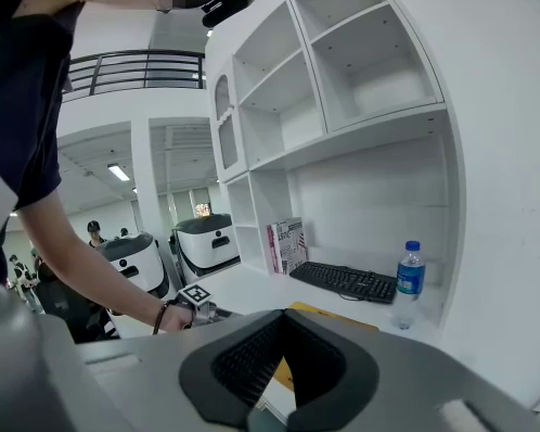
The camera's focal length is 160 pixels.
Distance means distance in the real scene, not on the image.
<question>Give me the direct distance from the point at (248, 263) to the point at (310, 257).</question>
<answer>approximately 36.0 cm</answer>
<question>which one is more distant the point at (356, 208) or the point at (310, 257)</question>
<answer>the point at (310, 257)</answer>
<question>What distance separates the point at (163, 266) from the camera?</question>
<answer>approximately 120.3 cm</answer>
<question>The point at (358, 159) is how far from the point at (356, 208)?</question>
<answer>approximately 20.7 cm</answer>
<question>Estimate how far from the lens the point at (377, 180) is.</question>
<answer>approximately 54.0 cm</answer>
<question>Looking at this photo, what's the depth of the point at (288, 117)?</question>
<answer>approximately 77.6 cm</answer>
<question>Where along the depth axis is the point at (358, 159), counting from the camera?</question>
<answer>approximately 58.8 cm</answer>
